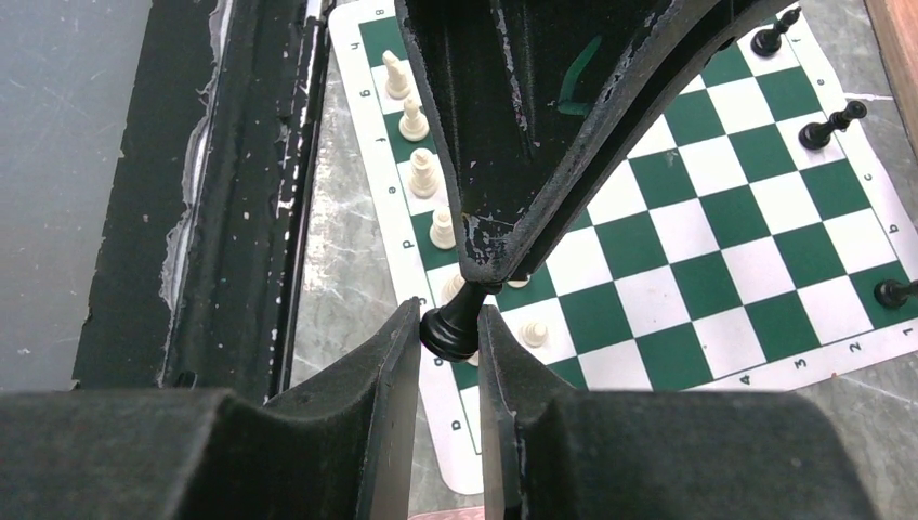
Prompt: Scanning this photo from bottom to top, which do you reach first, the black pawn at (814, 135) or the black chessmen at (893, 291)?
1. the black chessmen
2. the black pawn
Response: 1

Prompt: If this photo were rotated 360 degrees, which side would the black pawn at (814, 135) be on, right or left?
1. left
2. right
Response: 2

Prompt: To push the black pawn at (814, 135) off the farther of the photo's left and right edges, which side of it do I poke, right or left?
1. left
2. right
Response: 2

